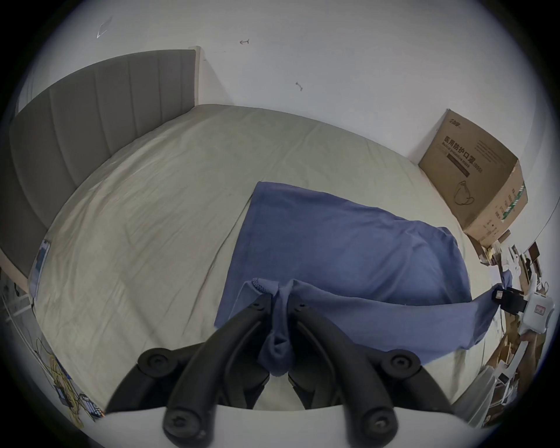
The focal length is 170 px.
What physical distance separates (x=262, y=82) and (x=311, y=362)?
1041mm

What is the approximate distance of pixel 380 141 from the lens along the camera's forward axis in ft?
2.704

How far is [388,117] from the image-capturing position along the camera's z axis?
0.699m

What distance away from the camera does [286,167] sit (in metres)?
0.390

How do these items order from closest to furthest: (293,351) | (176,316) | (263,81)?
1. (293,351)
2. (176,316)
3. (263,81)

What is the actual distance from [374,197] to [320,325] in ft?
1.366

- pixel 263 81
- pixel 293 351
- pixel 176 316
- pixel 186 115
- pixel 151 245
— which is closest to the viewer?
pixel 293 351

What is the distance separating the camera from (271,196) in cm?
30.9

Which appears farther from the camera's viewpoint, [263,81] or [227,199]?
[263,81]

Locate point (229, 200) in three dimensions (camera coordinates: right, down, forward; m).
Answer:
(-0.091, -0.043, 0.286)

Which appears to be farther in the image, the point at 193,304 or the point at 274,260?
the point at 274,260

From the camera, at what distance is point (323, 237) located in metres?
0.273

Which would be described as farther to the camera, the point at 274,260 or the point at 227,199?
the point at 227,199

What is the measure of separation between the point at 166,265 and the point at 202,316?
8.7 cm

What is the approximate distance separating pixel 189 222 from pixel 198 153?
9.10 inches

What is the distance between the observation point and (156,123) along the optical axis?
0.495 metres

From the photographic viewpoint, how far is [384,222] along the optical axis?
331 mm

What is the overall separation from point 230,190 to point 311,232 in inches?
6.69

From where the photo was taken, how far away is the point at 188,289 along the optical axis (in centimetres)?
18.0

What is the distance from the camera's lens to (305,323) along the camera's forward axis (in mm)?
73

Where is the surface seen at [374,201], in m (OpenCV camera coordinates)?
(0.241, -0.058, 0.378)

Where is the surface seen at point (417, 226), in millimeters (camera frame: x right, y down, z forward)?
(356, 4, 334)

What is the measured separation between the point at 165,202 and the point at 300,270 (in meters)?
0.263
